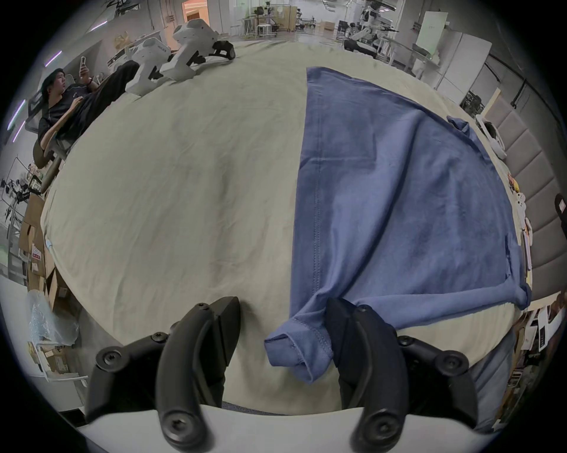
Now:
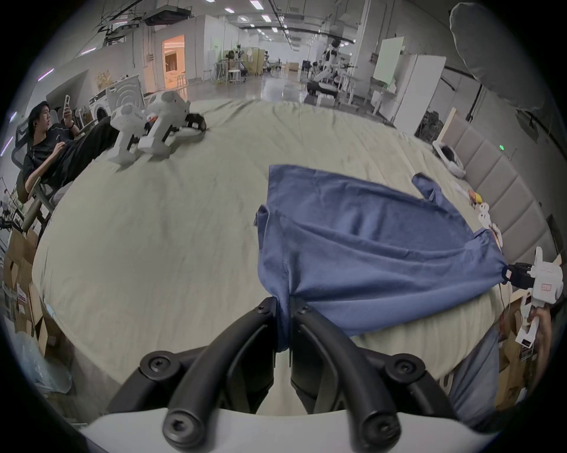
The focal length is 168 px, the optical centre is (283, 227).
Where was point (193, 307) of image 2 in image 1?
[189, 197]
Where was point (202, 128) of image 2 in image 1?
[230, 56]
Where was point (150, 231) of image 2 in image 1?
[161, 130]
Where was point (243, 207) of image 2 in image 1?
[272, 103]
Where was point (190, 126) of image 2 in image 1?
[217, 53]
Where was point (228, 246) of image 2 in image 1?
[250, 132]
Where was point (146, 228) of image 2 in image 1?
[157, 129]
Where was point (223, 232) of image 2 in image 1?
[245, 121]
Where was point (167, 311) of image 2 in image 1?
[156, 205]
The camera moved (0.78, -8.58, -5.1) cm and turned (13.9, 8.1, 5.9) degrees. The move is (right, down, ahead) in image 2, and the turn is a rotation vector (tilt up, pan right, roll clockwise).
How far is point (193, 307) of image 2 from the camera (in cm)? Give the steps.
Same point in image 1: (189, 197)
Lens distortion: too large to triangulate
Depth ≈ 17.4 cm
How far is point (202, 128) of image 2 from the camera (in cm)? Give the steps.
Same point in image 1: (230, 56)
Lens distortion: too large to triangulate
Depth ≈ 43.7 cm
